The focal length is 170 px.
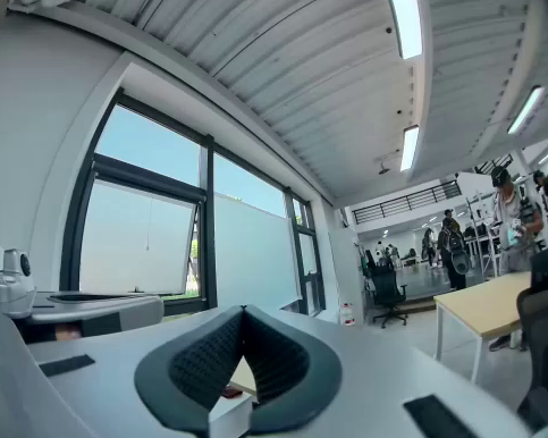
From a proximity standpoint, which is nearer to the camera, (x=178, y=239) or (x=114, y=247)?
(x=114, y=247)

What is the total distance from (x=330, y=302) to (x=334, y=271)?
57.6 cm

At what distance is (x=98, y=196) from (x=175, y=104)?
0.97 meters

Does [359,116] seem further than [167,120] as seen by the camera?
Yes

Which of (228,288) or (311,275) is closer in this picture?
(228,288)

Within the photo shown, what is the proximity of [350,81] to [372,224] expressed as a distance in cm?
542.0

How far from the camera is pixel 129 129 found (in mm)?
947

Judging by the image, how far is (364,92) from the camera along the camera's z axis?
1.57 m

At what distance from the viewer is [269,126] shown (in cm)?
195.7

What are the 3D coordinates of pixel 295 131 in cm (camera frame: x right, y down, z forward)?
(30.1, -112.3, 208.9)

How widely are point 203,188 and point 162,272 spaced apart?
2.484 feet

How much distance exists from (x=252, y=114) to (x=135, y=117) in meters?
1.15

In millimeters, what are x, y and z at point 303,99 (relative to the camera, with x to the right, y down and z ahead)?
(352, -1265, 1633)

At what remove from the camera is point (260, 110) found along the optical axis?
1.70 metres

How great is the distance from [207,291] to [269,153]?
5.479ft

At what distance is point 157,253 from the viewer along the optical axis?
1.04m

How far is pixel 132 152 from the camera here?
950 mm

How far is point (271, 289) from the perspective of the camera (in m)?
1.94

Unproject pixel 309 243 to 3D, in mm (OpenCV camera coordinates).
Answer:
(669, 457, 3245)

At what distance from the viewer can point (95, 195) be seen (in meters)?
0.73

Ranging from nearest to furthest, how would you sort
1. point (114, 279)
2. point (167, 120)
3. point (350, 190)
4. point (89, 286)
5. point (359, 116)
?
point (89, 286) < point (114, 279) < point (167, 120) < point (359, 116) < point (350, 190)

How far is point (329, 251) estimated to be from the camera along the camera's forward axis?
325.1 cm

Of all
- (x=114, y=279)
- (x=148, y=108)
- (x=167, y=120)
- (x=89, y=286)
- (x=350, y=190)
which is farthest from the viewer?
(x=350, y=190)
